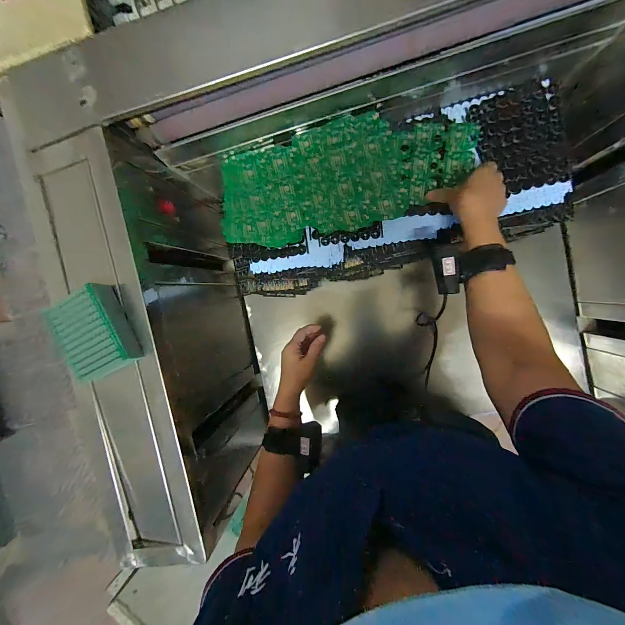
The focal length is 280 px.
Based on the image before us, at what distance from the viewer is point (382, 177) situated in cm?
44.9

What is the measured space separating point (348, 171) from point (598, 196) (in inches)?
17.31

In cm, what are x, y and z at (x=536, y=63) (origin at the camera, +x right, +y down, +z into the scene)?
(35.4, -39.4, 44.9)

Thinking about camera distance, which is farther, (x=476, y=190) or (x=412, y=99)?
(x=412, y=99)

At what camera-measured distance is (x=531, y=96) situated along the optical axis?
18.46 inches

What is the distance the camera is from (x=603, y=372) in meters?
0.566

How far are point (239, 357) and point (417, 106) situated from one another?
597 millimetres

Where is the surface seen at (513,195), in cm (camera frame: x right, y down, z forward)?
(34.7, -20.2, 49.0)

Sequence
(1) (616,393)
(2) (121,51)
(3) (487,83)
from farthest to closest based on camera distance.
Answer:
(1) (616,393)
(3) (487,83)
(2) (121,51)

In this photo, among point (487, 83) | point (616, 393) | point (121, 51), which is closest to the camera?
point (121, 51)

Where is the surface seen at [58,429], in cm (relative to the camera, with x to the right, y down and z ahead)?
(-185.9, 85.5, 208.2)

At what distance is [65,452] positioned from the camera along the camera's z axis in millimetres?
2116

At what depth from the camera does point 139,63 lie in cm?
39.4

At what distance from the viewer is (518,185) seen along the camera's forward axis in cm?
48.4

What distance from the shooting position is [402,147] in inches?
17.36

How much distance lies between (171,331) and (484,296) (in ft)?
1.502

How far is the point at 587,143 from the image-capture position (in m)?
0.476

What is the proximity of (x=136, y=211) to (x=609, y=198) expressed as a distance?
0.750m

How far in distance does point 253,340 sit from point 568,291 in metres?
0.705

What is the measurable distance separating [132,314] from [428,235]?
0.505 metres

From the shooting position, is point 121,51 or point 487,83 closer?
point 121,51

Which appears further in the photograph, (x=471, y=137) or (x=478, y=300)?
(x=471, y=137)

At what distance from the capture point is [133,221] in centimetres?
39.3
